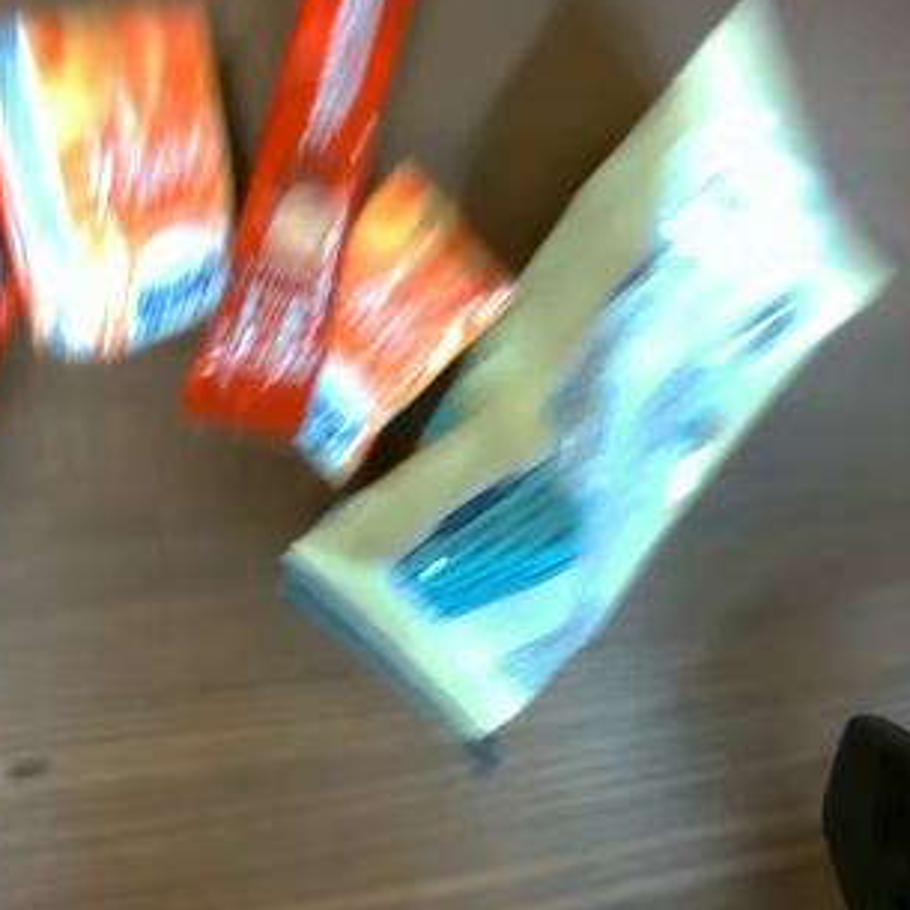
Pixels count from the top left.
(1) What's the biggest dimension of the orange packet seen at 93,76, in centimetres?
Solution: Approximately 8.0 cm.
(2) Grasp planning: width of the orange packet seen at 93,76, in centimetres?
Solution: Approximately 5.5 cm.
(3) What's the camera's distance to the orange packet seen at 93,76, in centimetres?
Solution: Approximately 22.0 cm.
